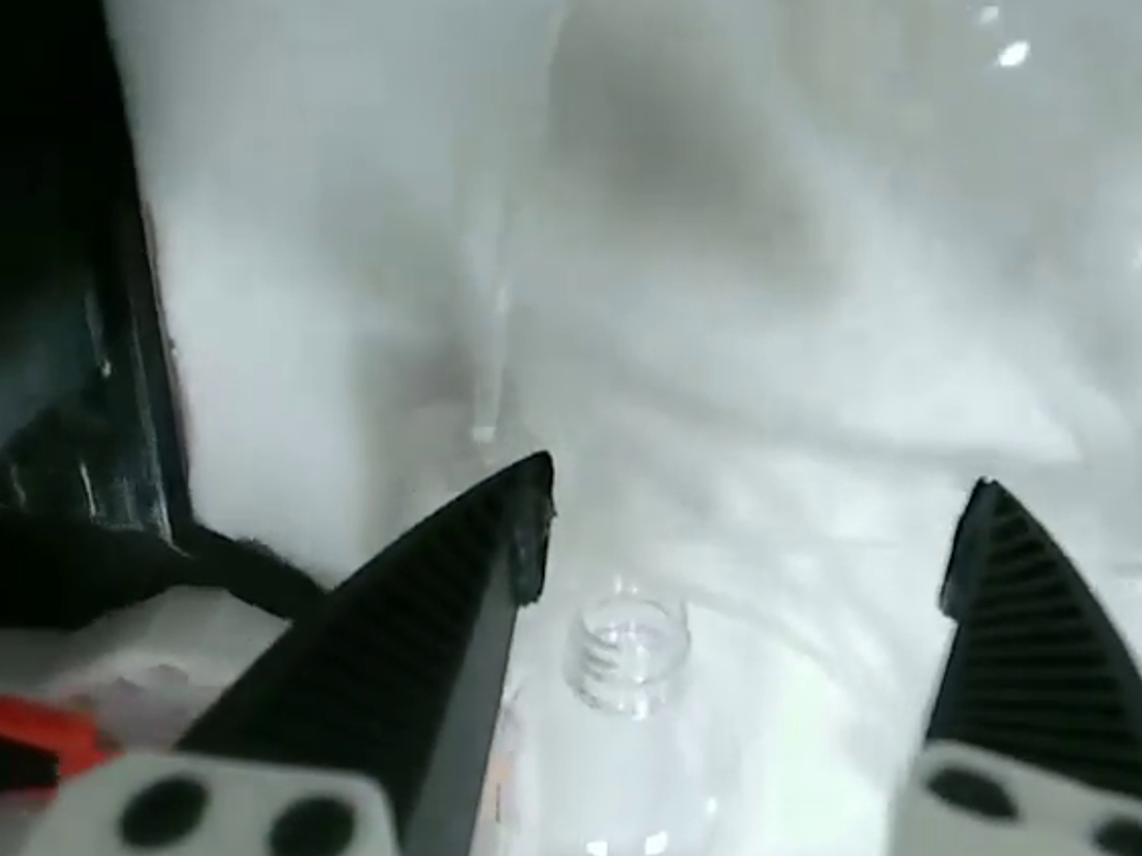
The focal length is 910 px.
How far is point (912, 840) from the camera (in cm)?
7.2
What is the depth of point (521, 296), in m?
0.146
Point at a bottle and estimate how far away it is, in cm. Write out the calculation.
Pixel: (620, 784)
Opposite edges: (519, 731), (715, 731)
Apparent span = 715 - 519 = 196 px
Real span ~ 3.9 cm
Depth = focal length * real span / apparent span = 910 * 3.9 / 196 = 18.1 cm
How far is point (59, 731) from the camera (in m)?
0.153
